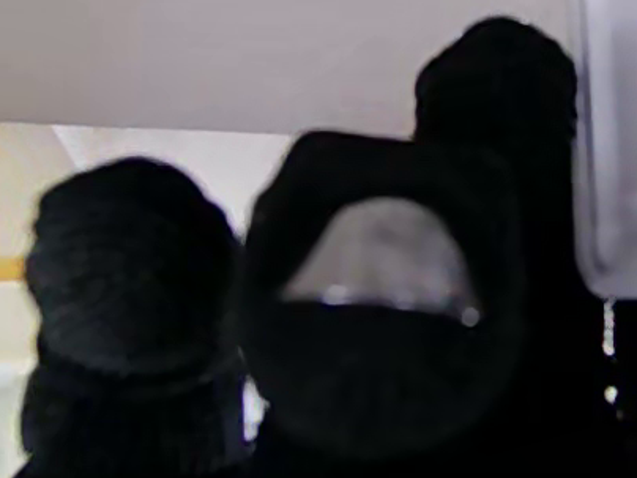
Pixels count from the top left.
**Which is nearer to us in this shot, the spot at (167, 22) or the spot at (317, 63)?**
spot at (167, 22)

**How do the spot at (67, 224) and the spot at (60, 172) compare, which is closer to the camera?**
spot at (67, 224)

**How far away from the viewer does the spot at (459, 95) sit, in centimetres? Just the number.**
8.9

**How far from the spot at (459, 95) is the spot at (67, 224), in centimetres? Just the number.**
4.0

